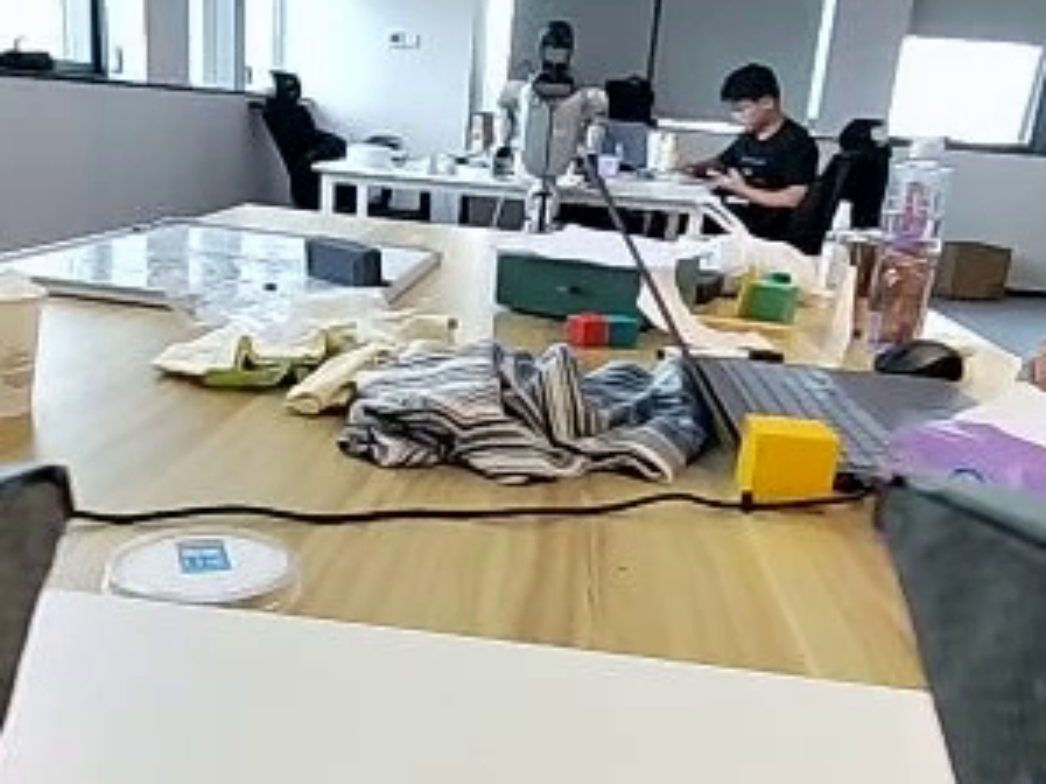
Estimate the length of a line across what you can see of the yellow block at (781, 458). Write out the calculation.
Physical span ≈ 5.8 cm
Edges: (739, 458), (837, 458)
Span in the image = 837 - 739 = 98 px
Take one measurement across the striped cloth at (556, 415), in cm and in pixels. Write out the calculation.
Physical span ≈ 25.0 cm
Edges: (353, 406), (705, 422)
Span in the image = sqrt((705 - 353)^2 + (422 - 406)^2) = 352 px
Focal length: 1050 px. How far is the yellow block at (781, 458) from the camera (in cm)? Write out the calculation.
Distance = focal length * physical span / span in the image = 1050 * 5.8 / 98 = 62.1 cm
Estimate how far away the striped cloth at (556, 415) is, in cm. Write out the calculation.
Distance = focal length * physical span / span in the image = 1050 * 25.0 / 352 = 74.6 cm
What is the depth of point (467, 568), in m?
0.52
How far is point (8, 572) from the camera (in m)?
0.09
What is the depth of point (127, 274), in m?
1.11
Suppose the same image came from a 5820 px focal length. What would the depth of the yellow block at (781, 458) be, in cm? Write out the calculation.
Distance = focal length * physical span / span in the image = 5820 * 5.8 / 98 = 344.4 cm
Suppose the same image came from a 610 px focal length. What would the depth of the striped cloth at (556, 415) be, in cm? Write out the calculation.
Distance = focal length * physical span / span in the image = 610 * 25.0 / 352 = 43.3 cm
